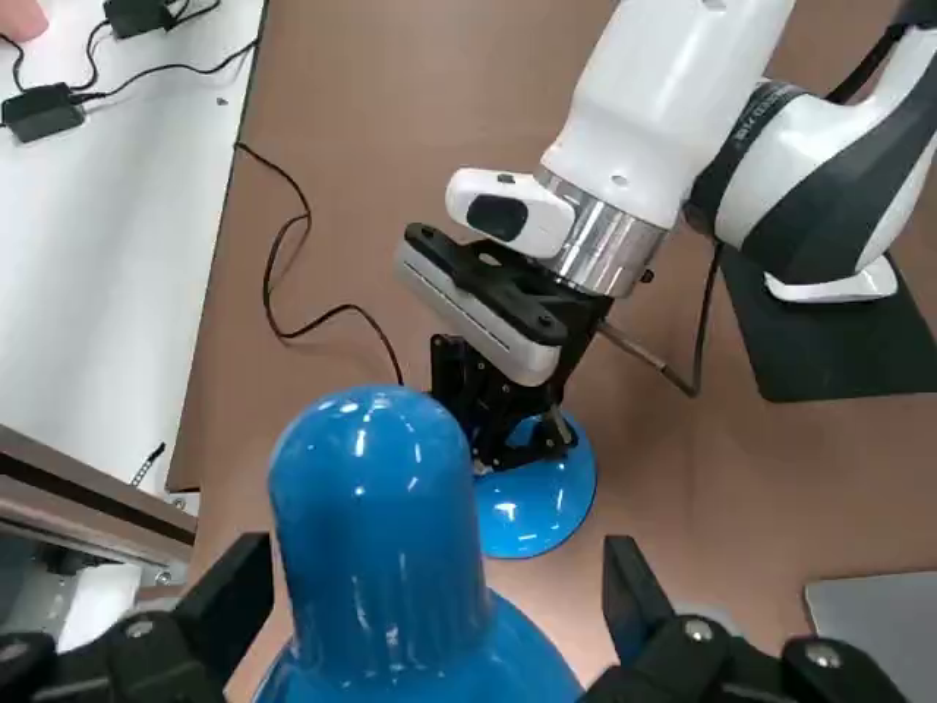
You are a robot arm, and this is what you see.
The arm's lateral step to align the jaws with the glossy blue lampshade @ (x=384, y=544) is 11 millimeters to the left.
